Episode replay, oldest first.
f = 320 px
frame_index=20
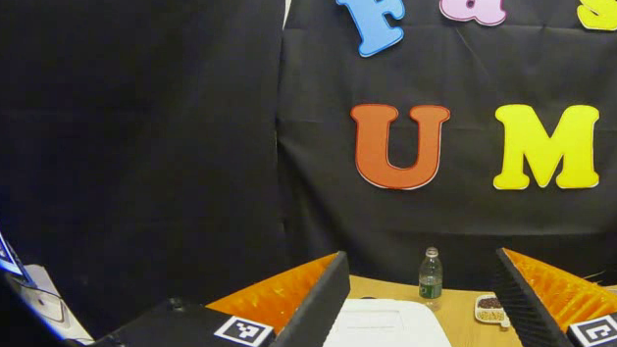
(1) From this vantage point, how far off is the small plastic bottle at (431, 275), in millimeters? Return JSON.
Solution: {"value_mm": 682}
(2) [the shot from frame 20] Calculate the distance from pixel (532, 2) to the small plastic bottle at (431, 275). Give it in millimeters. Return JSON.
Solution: {"value_mm": 957}
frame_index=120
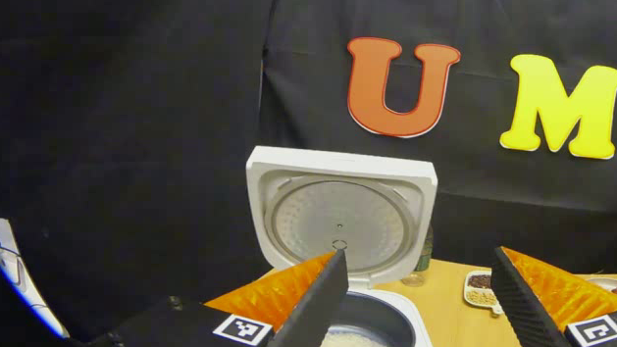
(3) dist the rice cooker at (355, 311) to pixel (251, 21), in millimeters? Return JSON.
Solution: {"value_mm": 845}
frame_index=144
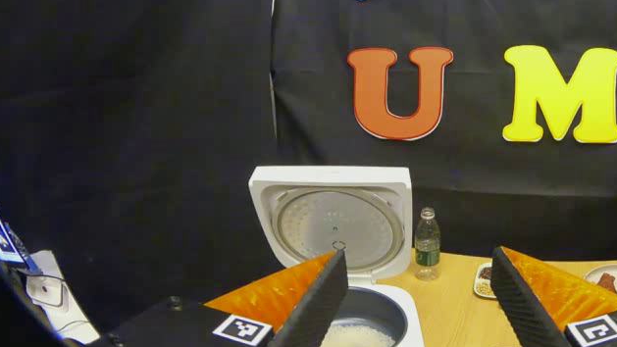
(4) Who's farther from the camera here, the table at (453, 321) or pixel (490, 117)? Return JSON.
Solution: {"value": "pixel (490, 117)"}
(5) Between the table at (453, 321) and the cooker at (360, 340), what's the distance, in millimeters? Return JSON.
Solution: {"value_mm": 199}
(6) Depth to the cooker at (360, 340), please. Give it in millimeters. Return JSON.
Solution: {"value_mm": 480}
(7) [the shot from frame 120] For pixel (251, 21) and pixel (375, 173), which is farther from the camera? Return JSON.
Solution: {"value": "pixel (251, 21)"}
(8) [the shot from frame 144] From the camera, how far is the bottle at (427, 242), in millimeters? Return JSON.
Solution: {"value_mm": 642}
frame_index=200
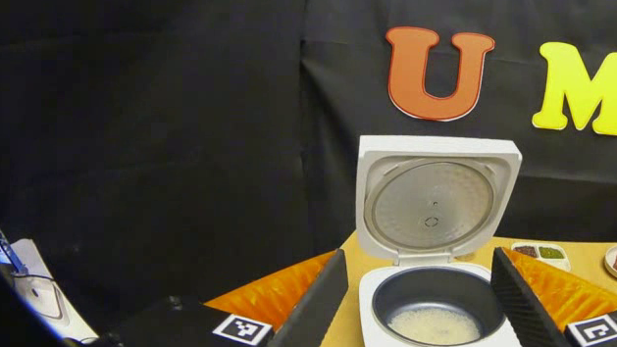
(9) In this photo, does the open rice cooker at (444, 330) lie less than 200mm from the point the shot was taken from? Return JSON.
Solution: {"value": false}
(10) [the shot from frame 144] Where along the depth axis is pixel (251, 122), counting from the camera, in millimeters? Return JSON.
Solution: {"value_mm": 972}
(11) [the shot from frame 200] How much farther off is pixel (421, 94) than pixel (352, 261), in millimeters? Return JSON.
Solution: {"value_mm": 108}
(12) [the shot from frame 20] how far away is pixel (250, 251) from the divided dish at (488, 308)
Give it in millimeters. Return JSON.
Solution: {"value_mm": 739}
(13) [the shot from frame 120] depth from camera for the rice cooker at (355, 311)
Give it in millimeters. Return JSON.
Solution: {"value_mm": 461}
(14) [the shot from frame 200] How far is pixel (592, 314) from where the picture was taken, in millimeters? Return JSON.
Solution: {"value_mm": 61}
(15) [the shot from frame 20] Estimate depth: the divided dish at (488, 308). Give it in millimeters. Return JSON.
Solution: {"value_mm": 643}
